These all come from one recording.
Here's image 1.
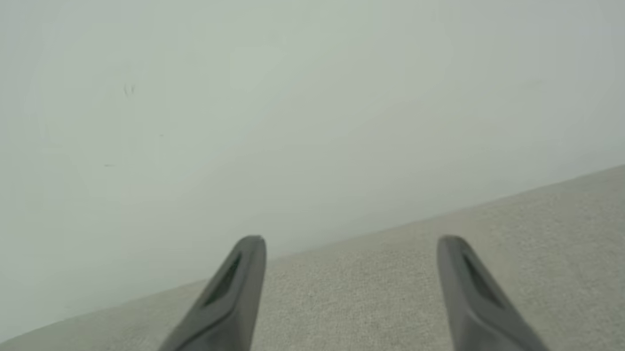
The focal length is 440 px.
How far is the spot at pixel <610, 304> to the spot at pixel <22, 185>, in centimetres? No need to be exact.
about 86 centimeters

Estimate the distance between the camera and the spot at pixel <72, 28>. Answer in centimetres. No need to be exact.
about 66 centimeters

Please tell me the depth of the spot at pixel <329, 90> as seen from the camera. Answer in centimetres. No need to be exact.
about 62 centimeters

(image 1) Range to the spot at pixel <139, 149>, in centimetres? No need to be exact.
about 70 centimeters

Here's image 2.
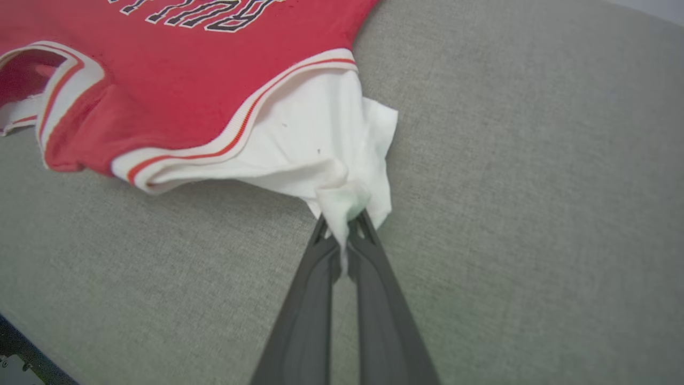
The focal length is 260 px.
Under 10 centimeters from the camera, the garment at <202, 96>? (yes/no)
no

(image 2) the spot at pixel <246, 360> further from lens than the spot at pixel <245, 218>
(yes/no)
no

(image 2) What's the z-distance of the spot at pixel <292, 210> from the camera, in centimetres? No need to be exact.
about 15 centimeters

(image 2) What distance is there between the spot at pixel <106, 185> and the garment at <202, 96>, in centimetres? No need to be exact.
about 8 centimeters

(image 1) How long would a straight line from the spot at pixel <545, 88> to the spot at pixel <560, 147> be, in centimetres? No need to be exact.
about 9 centimeters

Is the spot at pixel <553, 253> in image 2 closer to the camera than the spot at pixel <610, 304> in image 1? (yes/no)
yes

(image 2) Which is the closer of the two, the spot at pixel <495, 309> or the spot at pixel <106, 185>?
the spot at pixel <495, 309>

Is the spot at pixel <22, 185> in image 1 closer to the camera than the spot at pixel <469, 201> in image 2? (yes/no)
no

